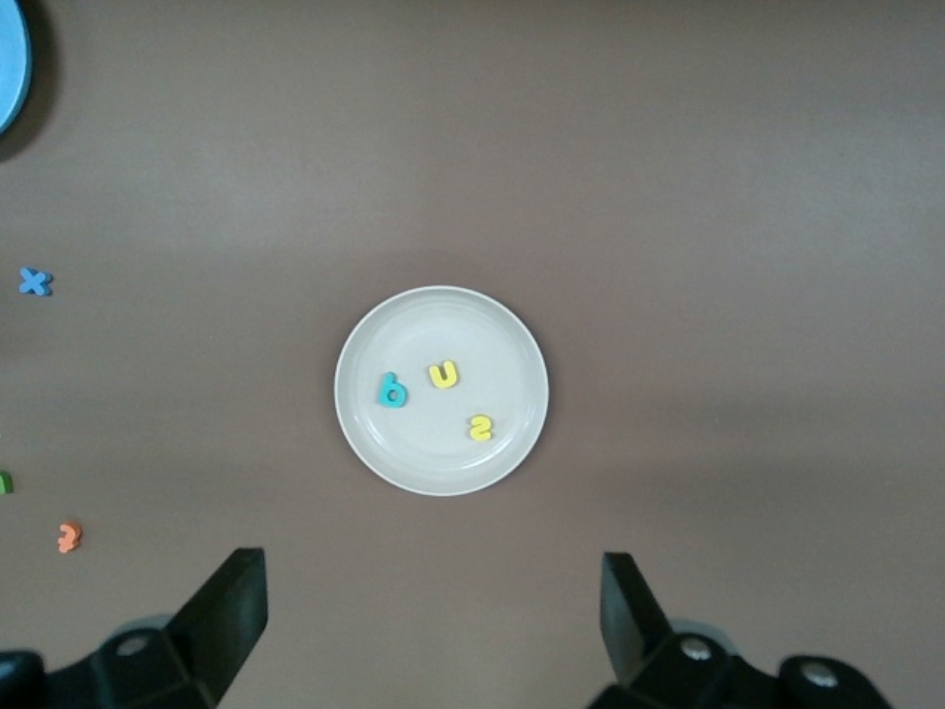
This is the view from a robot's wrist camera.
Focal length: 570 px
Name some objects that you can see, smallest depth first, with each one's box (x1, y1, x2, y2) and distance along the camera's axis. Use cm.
- yellow letter u: [428, 360, 458, 388]; 54.4 cm
- blue letter x: [19, 267, 52, 295]; 54.4 cm
- blue letter b: [378, 372, 408, 408]; 54.8 cm
- white plate: [335, 287, 548, 496]; 54.8 cm
- yellow number 2: [470, 415, 492, 442]; 54.9 cm

